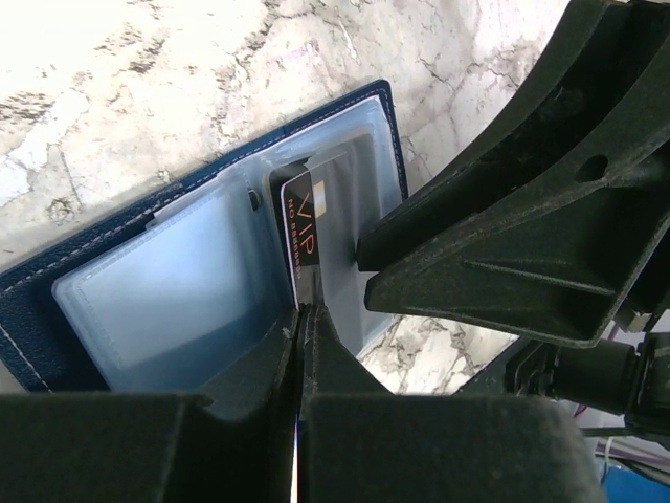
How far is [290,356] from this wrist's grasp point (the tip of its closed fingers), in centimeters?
5.0

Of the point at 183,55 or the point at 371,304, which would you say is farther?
the point at 371,304

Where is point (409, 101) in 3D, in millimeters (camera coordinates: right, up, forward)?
(35, 70, 214)

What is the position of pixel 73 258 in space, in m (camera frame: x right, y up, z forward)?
(-0.065, -0.002, 0.111)

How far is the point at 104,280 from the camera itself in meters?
0.115

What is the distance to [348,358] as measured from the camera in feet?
0.314

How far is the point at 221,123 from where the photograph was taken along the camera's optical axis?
0.141 metres

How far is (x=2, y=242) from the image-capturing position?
0.102m

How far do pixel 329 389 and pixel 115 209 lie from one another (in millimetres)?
79

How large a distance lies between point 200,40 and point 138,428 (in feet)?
0.419

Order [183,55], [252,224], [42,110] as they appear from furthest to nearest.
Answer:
1. [252,224]
2. [183,55]
3. [42,110]

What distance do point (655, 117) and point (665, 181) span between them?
2.0 cm

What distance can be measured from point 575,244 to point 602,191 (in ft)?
0.065

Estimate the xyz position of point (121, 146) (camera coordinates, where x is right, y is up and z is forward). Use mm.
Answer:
(-57, 28, 119)

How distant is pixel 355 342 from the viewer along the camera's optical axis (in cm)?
19.4

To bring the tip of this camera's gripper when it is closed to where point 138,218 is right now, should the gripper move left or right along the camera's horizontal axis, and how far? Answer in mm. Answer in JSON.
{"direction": "left", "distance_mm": 43}

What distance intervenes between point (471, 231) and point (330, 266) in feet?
0.178

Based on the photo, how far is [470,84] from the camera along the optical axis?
0.256 metres

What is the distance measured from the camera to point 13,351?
0.103m

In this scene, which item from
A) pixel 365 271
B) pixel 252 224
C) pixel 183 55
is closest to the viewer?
pixel 183 55

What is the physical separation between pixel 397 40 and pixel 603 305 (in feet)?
0.449

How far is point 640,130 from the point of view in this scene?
12.2 cm

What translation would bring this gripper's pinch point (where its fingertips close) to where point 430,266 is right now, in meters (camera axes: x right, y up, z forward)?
(0.043, 0.015, 0.004)

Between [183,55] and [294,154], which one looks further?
[294,154]

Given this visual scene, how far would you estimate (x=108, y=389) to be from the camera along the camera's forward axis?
4.76 inches

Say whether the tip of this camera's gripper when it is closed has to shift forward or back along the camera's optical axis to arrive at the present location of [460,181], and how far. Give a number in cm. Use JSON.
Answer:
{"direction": "forward", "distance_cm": 2.1}

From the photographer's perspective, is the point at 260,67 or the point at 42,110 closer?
the point at 42,110
